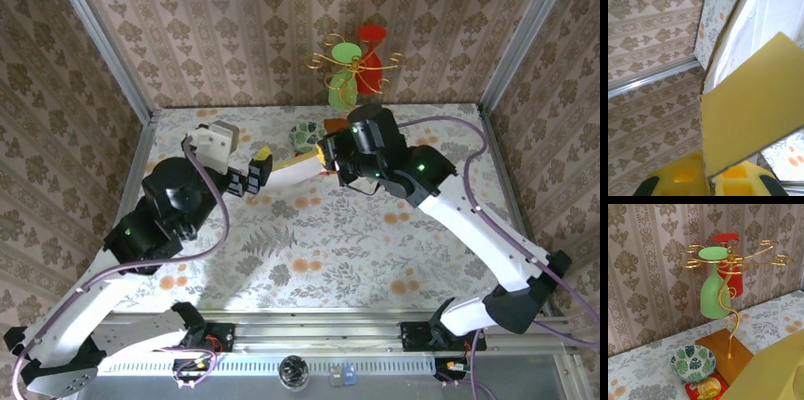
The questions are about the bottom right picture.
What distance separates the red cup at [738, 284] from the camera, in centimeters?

approx. 62.4 cm

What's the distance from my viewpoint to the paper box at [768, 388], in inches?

approx. 7.9 in

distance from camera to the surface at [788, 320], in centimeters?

approx. 79.4 cm

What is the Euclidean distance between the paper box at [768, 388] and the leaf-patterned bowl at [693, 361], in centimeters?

approx. 45.1 cm

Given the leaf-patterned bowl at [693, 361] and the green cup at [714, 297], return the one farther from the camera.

the leaf-patterned bowl

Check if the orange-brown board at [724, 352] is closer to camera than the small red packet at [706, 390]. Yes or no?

no

